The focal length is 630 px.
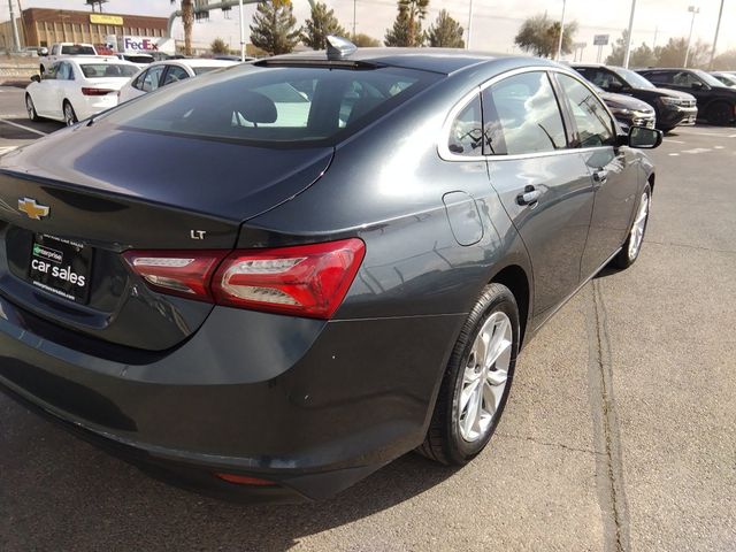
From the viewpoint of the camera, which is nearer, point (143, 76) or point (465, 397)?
point (465, 397)

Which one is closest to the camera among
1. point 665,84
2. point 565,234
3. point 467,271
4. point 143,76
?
point 467,271

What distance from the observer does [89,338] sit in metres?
1.92

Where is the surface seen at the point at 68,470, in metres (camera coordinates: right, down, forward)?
(-1.18, 0.77, 2.48)

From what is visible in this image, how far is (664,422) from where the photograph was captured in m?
2.97

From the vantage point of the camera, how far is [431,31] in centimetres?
6738

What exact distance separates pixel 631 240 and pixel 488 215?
311 cm

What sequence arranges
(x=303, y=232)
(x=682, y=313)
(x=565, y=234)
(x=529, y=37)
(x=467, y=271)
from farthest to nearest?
(x=529, y=37) > (x=682, y=313) > (x=565, y=234) > (x=467, y=271) > (x=303, y=232)

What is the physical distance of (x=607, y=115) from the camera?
4008 millimetres

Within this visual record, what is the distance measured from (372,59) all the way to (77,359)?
1806 millimetres

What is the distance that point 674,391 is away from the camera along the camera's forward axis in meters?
3.26

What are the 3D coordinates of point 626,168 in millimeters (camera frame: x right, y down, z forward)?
(1678, -699, 4086)

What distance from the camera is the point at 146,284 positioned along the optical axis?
1.78 m

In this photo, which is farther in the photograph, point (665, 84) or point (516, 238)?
point (665, 84)

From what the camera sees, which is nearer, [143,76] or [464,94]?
[464,94]

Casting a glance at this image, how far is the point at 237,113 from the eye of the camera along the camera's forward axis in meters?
2.59

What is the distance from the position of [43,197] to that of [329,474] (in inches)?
49.3

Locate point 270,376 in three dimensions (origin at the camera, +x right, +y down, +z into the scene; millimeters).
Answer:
(-259, 268, 1677)

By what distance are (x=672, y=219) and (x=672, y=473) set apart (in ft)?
17.1

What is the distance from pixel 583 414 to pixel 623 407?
0.78 ft

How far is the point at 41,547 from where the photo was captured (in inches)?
82.4

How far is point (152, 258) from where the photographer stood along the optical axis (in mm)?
1764

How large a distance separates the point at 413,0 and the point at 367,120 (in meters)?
56.7
